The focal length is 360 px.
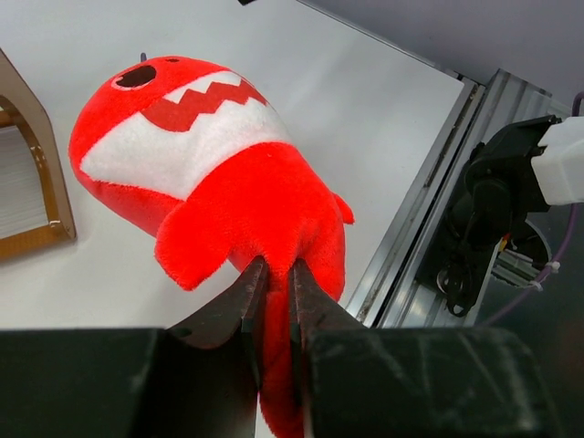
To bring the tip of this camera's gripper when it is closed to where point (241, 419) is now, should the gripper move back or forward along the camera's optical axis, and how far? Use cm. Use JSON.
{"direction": "back", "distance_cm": 7.7}

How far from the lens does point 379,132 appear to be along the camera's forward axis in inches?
19.38

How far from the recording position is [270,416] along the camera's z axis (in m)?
0.103

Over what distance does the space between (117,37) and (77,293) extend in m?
0.375

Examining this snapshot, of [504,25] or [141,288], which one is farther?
[504,25]

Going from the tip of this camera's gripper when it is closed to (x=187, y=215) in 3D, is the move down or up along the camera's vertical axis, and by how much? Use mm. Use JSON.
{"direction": "up", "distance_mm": 20}

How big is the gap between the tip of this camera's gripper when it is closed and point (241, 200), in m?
0.031

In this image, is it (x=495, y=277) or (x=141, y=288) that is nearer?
(x=141, y=288)

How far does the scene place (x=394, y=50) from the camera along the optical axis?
1.873ft

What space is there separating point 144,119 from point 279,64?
40.9cm

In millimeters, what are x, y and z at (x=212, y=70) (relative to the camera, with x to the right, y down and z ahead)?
(-43, -80, 186)

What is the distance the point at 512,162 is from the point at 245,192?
265 mm

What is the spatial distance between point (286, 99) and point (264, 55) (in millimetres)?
91

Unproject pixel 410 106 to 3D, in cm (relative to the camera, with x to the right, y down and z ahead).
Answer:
(16.9, -17.3, 52.1)

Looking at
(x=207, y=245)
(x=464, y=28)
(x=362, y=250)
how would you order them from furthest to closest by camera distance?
(x=464, y=28)
(x=362, y=250)
(x=207, y=245)

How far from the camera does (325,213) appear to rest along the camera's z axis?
0.154m

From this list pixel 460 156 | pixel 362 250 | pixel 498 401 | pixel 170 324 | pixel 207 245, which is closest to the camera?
pixel 498 401

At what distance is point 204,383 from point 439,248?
41.2 cm

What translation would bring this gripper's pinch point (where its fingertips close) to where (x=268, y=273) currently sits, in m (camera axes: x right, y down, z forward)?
(-0.003, 0.001, -0.024)

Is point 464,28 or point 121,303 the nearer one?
point 121,303

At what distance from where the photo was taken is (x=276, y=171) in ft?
0.511

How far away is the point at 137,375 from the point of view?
0.103 ft

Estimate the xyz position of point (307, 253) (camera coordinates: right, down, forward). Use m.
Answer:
(0.005, 0.012, 0.145)

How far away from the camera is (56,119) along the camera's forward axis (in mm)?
442

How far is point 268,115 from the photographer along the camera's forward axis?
0.177 metres

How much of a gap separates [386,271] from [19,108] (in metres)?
0.414

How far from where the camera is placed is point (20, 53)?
48.1cm
